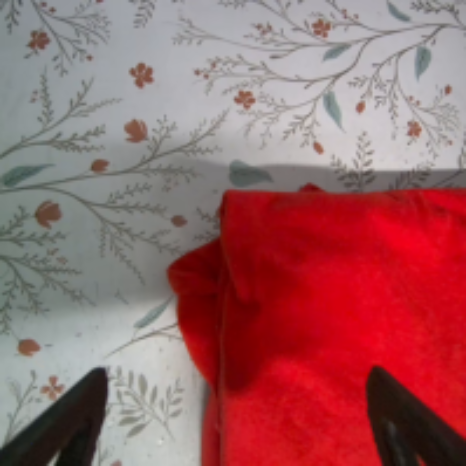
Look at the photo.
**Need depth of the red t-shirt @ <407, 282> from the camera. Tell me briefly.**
151 millimeters from the camera.

